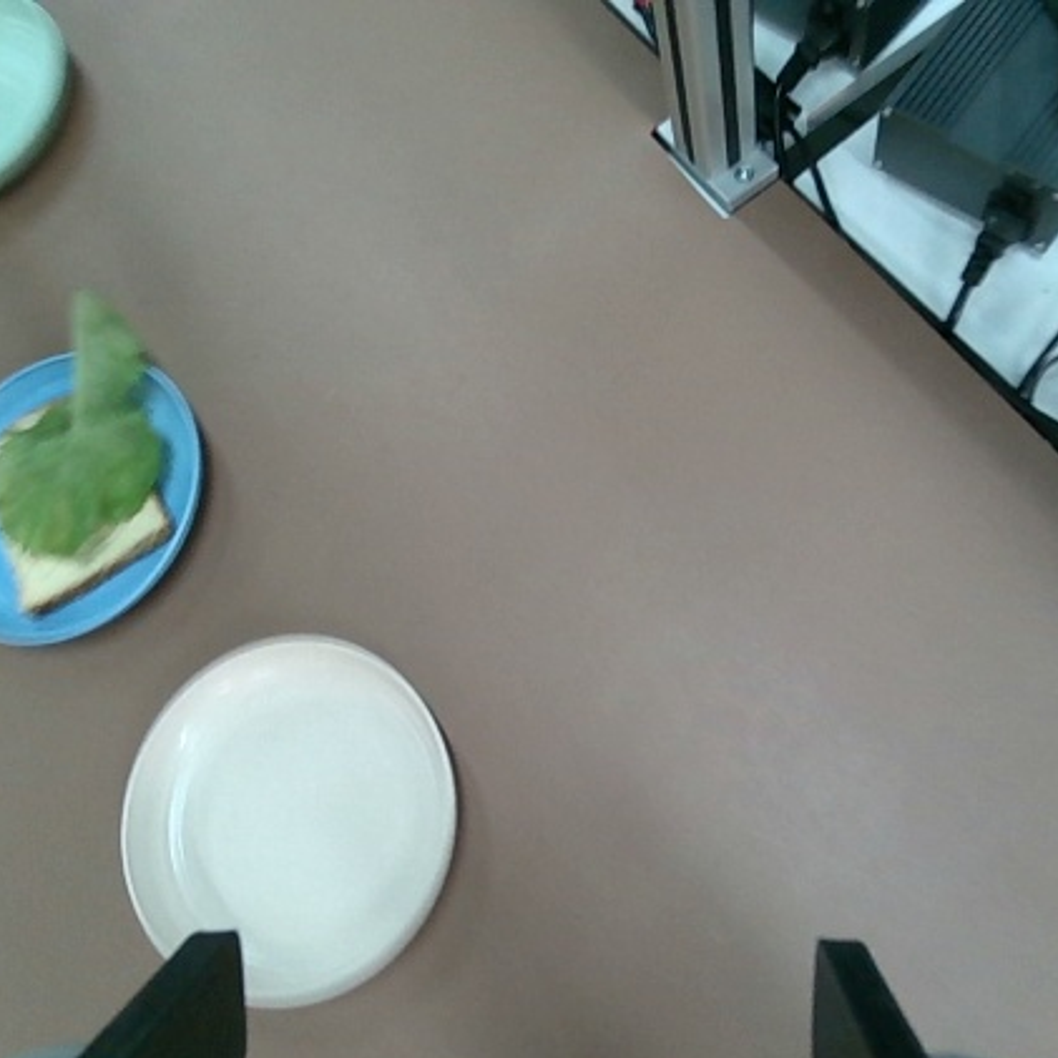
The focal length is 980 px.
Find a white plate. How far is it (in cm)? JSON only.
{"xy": [290, 790], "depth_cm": 55.7}
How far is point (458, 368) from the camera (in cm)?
61.6
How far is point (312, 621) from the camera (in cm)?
58.8
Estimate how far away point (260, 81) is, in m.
0.708
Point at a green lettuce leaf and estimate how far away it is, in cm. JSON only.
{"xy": [74, 476], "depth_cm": 60.2}
